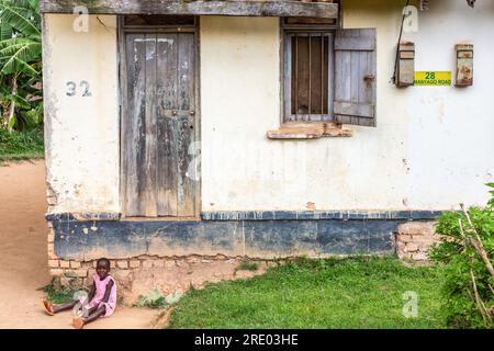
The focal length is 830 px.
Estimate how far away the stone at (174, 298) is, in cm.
848.4
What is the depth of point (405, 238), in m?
9.000
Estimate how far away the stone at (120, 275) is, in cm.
890.6
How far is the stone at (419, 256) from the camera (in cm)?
900.8
